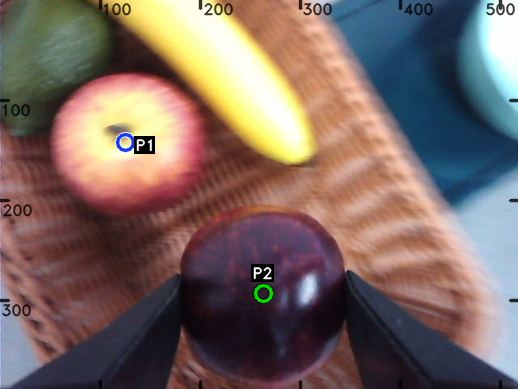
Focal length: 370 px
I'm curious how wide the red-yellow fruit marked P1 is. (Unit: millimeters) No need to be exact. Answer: approximately 69 millimeters
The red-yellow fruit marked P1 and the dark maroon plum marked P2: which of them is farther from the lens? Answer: the red-yellow fruit
